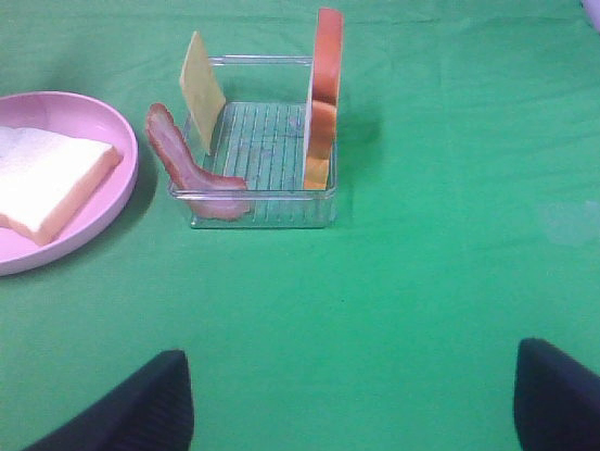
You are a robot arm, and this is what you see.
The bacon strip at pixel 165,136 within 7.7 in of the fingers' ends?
Nope
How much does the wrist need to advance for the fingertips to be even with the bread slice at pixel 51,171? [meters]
About 0.36 m
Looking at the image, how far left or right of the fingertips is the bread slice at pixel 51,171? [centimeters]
Left by 24 cm
